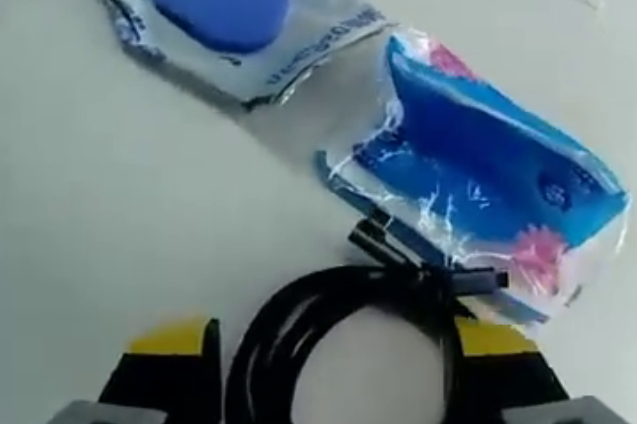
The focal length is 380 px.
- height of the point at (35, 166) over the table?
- Its height is 0.0 centimeters.
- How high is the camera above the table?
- The camera is at 15.0 centimeters.
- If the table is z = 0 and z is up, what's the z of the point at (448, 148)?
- It's 1.8 centimeters up.
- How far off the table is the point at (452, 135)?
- It's 2.5 centimeters up.
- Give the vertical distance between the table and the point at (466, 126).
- It's 3.1 centimeters up.
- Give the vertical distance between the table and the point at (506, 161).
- It's 2.6 centimeters up.
